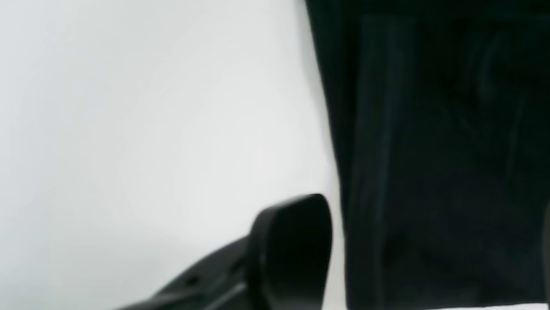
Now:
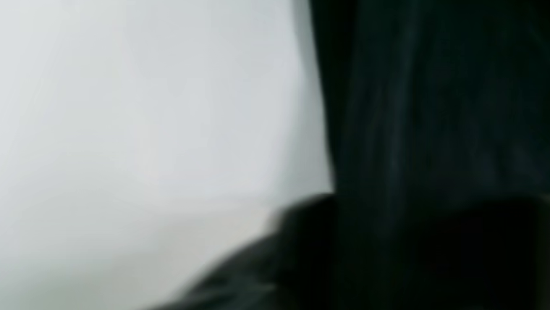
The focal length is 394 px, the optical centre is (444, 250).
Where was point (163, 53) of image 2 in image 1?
[276, 176]
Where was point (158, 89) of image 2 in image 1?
[275, 197]
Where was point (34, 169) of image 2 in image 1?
[210, 249]
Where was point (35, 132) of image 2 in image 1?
[209, 228]
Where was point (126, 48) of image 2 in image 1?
[256, 175]
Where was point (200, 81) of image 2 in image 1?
[297, 190]
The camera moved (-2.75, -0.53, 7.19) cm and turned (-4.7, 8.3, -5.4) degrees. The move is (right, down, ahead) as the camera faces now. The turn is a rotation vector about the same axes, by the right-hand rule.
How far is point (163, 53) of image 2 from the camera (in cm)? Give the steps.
Match in image 1: (276, 176)
Lens distortion: small
Corrected for the turn = (276, 176) rotated by (4.7, -8.3, 5.4) degrees = (209, 115)
Parallax in y = 115 - 53 = 62 px
Pixels from centre = 115 - 250 = -135 px
Depth = (focal length * move down - pixels from centre * move ahead) / parallax = (394 * (-0.53) - (-135) * 7.19) / 62 = (-208.82 - (-970.65)) / 62 = 761.83 / 62 = 12.3 cm
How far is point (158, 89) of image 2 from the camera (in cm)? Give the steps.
Match in image 1: (275, 197)
Lens distortion: small
Corrected for the turn = (275, 197) rotated by (4.7, -8.3, 5.4) degrees = (207, 138)
Parallax in x = 207 - 158 = 49 px
Pixels from centre = 207 - 444 = -237 px
Depth = (focal length * move right - pixels from centre * move ahead) / parallax = (394 * (-2.75) - (-237) * 7.19) / 49 = (-1083.5 - (-1704.03)) / 49 = 620.53 / 49 = 12.7 cm
